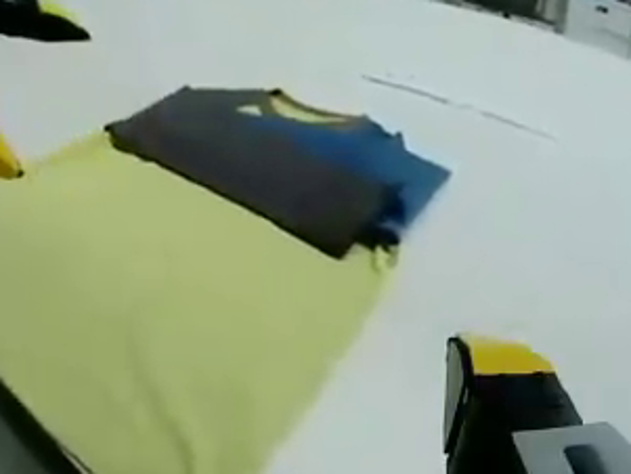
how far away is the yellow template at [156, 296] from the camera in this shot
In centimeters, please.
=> 29.8 centimeters
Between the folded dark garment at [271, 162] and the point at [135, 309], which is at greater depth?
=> the folded dark garment at [271, 162]
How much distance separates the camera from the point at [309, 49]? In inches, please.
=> 27.0 inches
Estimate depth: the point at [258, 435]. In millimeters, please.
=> 233 millimeters
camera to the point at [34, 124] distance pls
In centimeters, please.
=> 46.1 centimeters
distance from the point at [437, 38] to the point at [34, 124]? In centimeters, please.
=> 71.0 centimeters
